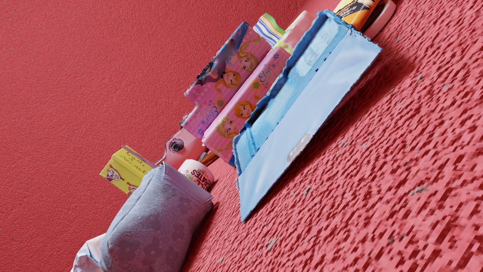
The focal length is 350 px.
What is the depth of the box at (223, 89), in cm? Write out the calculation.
Opposite edges: (256, 32), (181, 132)
Actual size ≈ 22.9 cm
Apparent size = √((256 - 181)² + (132 - 32)²) = 125 px
Distance = focal length × actual size / apparent size = 350 × 22.9 / 125 = 64.1 cm
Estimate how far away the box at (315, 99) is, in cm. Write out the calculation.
Opposite edges: (379, 46), (241, 220)
Actual size ≈ 26.4 cm
Apparent size = √((379 - 241)² + (220 - 46)²) = 222 px
Distance = focal length × actual size / apparent size = 350 × 26.4 / 222 = 41.6 cm
